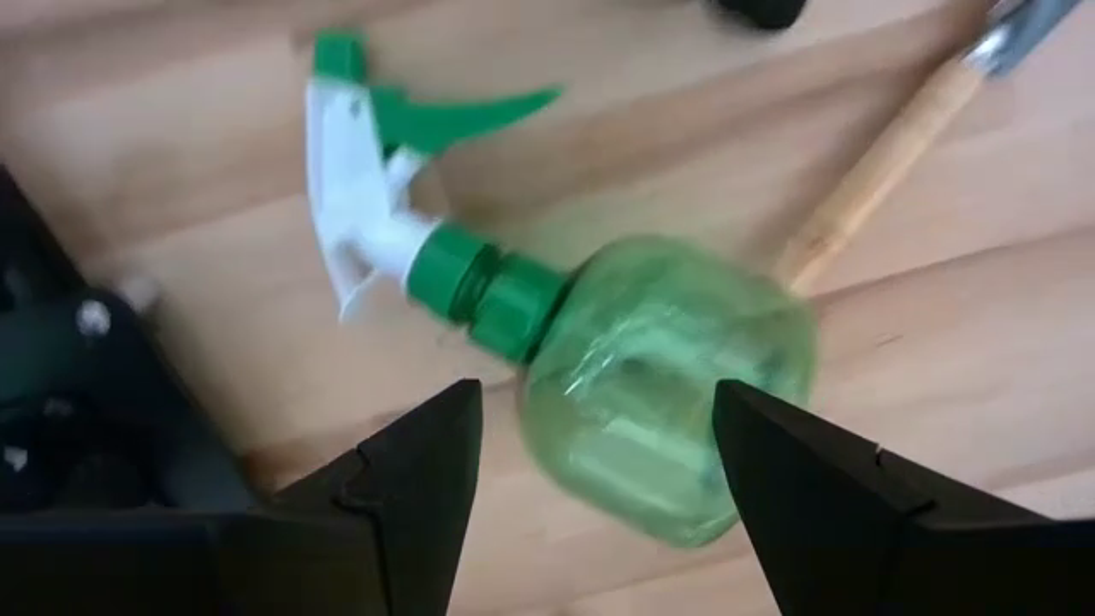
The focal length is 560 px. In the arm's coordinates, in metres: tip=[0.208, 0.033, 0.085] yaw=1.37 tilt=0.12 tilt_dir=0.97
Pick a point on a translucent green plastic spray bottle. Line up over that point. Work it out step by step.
Translucent green plastic spray bottle: pixel (625, 332)
Where the gripper would land: (569, 315)
Offset right in the picture: about 0.014 m
Offset up in the picture: about -0.003 m
Picture right, in the arm's axes = (cos(yaw), sin(yaw)) = (cos(1.37), sin(1.37)) = (0.199, 0.980)
Picture up, in the arm's axes = (-sin(yaw), cos(yaw)) = (-0.980, 0.199)
Move = offset right * picture right + offset up * picture up = 0.014 * (0.199, 0.980) + (-0.003) * (-0.980, 0.199) = (0.006, 0.013) m
New position = tip + move = (0.208, 0.033) + (0.006, 0.013) = (0.214, 0.046) m
Length of the move = sqrt(0.006^2 + 0.013^2) = 0.014 m
Lined up before the move (within 0.02 m)? 0.014 < 0.02, so yes
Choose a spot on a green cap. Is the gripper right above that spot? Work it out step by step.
Green cap: pixel (485, 288)
Where the gripper would land: (569, 315)
Offset right in the picture: about -0.024 m
Offset up in the picture: about 0.002 m
Picture right, in the arm's axes = (cos(yaw), sin(yaw)) = (cos(1.37), sin(1.37)) = (0.199, 0.980)
Picture up, in the arm's axes = (-sin(yaw), cos(yaw)) = (-0.980, 0.199)
Move = offset right * picture right + offset up * picture up = -0.024 * (0.199, 0.980) + 0.002 * (-0.980, 0.199) = (-0.007, -0.023) m
New position = tip + move = (0.208, 0.033) + (-0.007, -0.023) = (0.201, 0.010) m
Length of the move = sqrt((-0.007)^2 + (-0.023)^2) = 0.024 m
Lined up (within 0.02 m)? 0.024 >= 0.02, so no
